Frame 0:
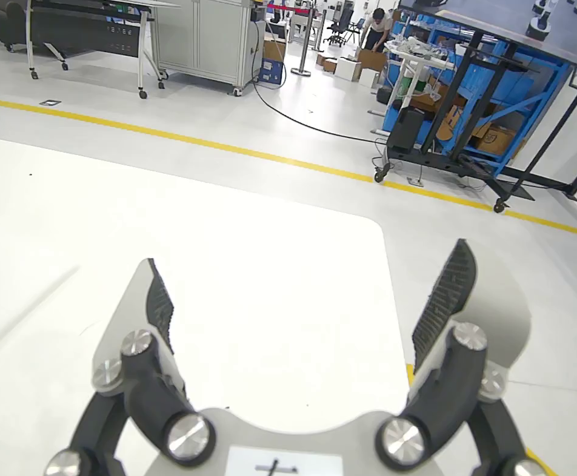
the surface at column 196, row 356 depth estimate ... 0.287m
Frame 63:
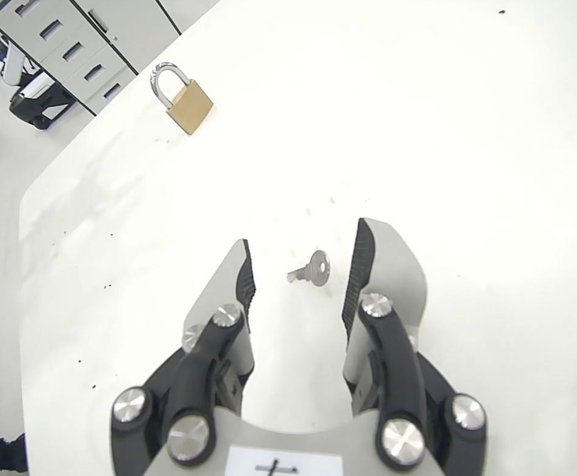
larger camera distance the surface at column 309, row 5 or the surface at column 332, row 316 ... the surface at column 309, row 5
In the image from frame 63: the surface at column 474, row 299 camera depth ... 0.128m
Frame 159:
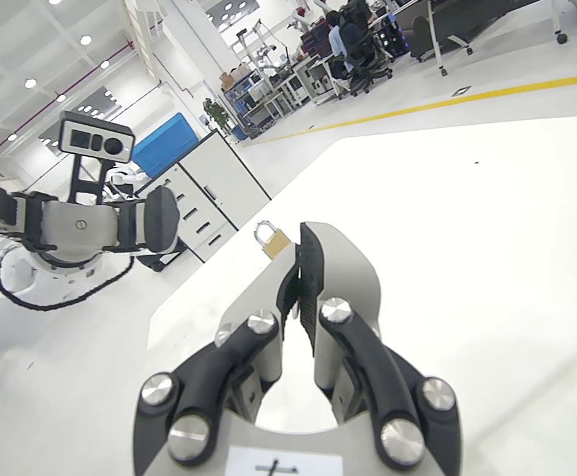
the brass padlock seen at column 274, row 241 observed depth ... 0.430m
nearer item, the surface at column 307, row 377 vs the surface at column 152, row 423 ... the surface at column 152, row 423
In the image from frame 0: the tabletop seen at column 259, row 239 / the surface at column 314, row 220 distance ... 0.110m
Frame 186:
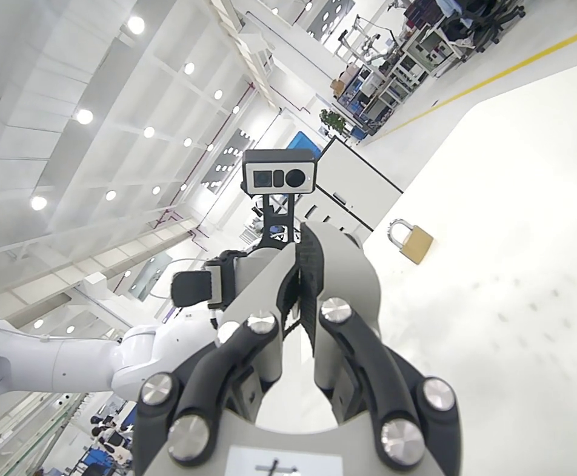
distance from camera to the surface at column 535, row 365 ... 0.190m
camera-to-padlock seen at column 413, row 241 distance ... 0.407m
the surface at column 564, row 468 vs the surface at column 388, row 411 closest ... the surface at column 388, row 411
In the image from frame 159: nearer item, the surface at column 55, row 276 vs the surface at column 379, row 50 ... the surface at column 55, row 276
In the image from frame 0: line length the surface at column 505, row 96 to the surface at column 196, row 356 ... 2.960m
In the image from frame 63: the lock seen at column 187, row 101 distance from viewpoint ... 0.286m
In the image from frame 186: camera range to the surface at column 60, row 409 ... 4.673m
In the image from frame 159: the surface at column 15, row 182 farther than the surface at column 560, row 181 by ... 5.315m
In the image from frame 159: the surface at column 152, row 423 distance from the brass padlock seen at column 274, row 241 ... 0.368m
